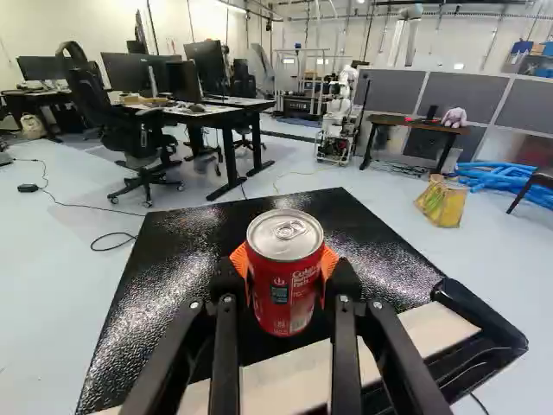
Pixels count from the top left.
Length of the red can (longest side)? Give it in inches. 4.5in.
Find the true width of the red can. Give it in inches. 2.0in.
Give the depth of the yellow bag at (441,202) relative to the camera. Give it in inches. 70.0in.
